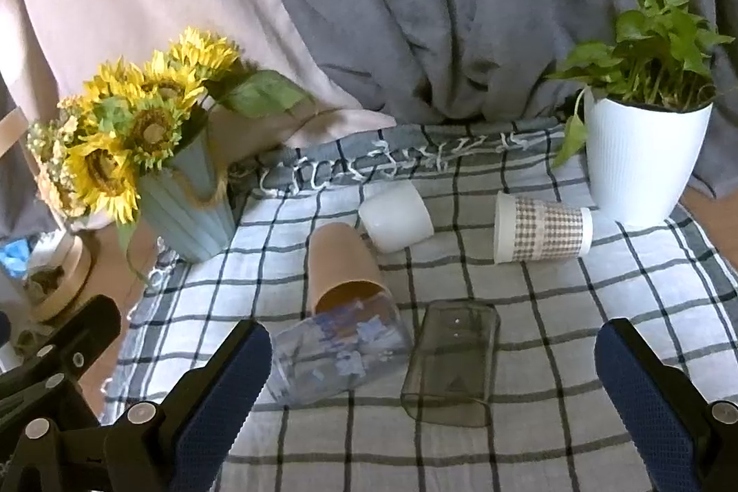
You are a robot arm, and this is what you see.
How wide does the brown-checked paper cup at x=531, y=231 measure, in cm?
5.6 cm.
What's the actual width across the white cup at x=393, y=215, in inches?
2.6 in.
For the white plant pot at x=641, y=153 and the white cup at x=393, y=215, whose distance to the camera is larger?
The white cup.
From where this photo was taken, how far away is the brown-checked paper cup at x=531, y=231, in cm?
39.4 cm.
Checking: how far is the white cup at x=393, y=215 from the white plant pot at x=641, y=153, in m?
0.259 m.
